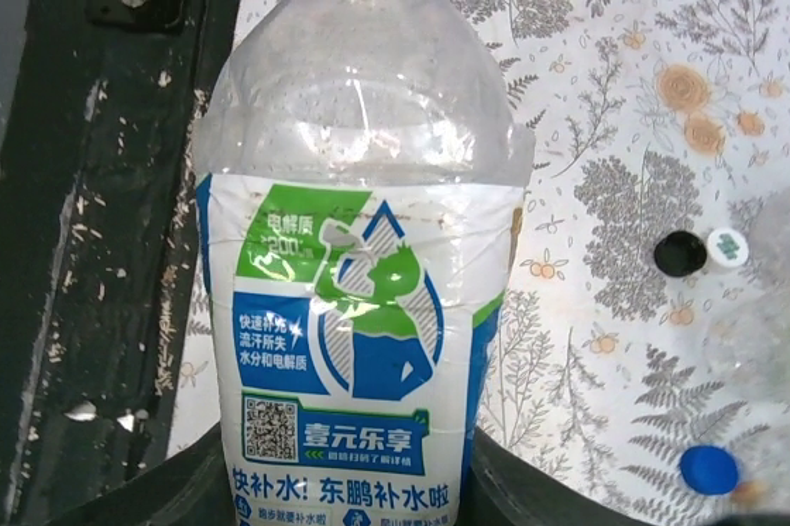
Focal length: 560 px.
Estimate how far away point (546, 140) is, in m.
0.392
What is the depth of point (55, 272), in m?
0.354
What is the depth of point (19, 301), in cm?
34.8
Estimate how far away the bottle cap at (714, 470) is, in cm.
31.9
